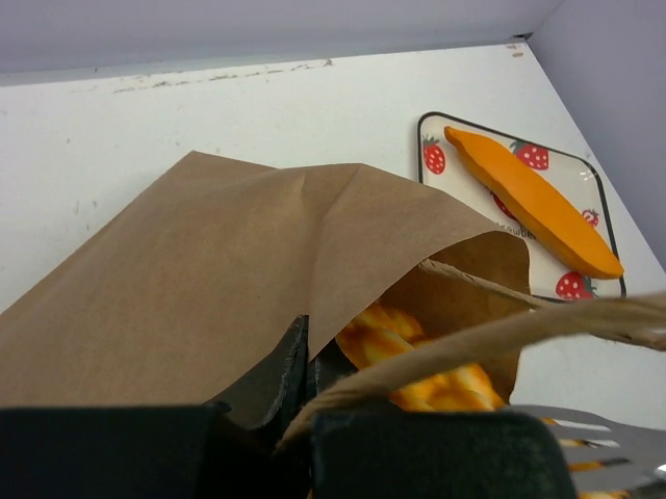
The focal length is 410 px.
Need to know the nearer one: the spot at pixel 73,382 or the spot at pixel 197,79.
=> The spot at pixel 73,382, by the look of it.
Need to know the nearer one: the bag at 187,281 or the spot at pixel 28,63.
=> The bag at 187,281, by the look of it.
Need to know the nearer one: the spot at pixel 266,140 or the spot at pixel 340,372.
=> The spot at pixel 340,372, by the look of it.
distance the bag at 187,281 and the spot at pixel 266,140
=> That's roughly 26.0 cm.
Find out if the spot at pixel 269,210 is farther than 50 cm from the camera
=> No.
